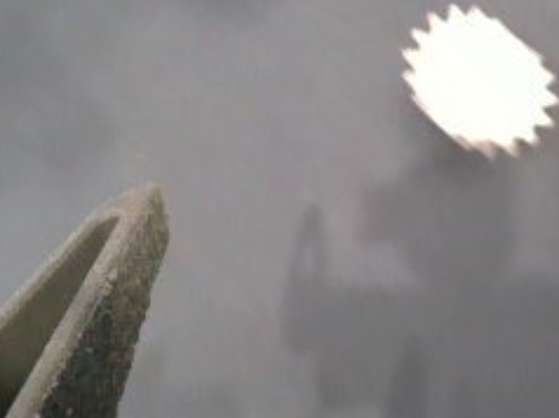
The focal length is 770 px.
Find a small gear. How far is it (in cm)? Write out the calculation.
Pixel: (480, 78)
Endpoints: (417, 31), (534, 129)
Size in pixels = sqrt((534 - 417)^2 + (129 - 31)^2) = 153 px
True size: about 5.8 cm
Distance from the camera = focal length * true size / size in pixels = 770 * 5.8 / 153 = 29.2 cm
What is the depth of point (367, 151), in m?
0.302
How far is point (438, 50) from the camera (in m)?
0.271
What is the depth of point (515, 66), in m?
0.274
